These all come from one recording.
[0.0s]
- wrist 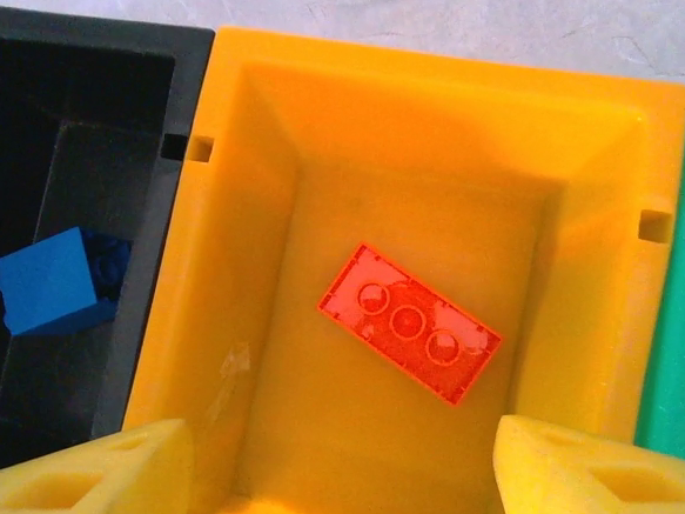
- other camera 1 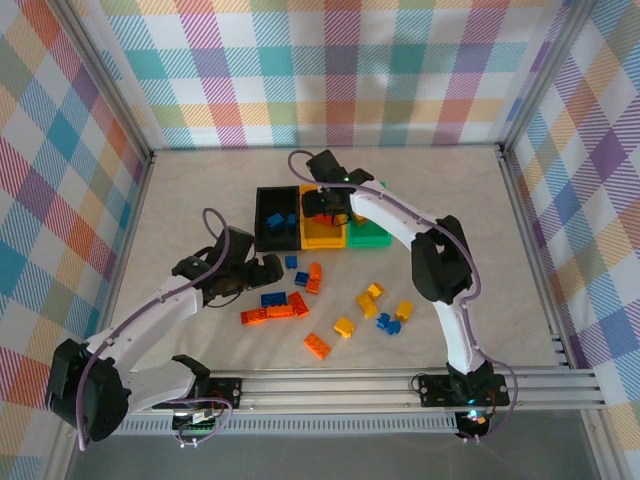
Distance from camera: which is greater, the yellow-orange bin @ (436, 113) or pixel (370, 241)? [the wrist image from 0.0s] pixel (370, 241)
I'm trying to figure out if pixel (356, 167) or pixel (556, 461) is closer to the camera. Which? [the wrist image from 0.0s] Going with pixel (556, 461).
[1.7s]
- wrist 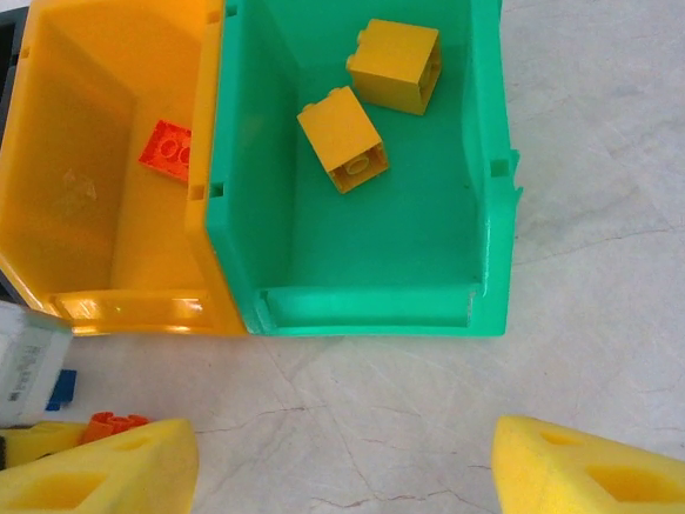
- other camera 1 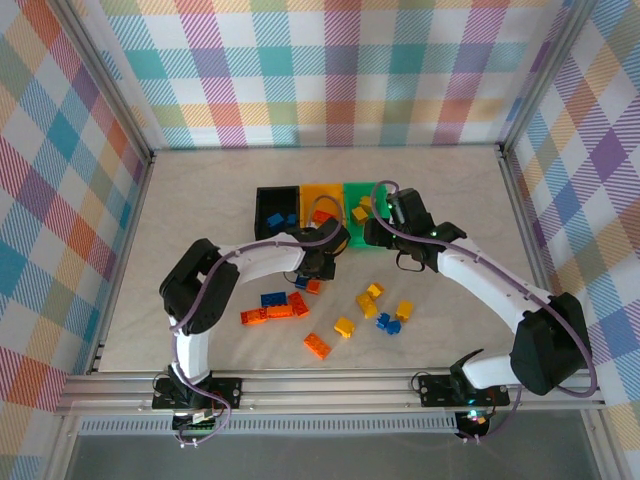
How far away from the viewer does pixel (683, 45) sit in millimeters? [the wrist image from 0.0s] I'd say 184 mm.
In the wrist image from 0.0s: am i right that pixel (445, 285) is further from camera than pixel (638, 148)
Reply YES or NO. YES
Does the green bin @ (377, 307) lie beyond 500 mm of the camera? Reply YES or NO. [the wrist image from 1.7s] NO
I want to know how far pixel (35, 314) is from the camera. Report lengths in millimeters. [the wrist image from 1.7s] 166 mm, roughly.
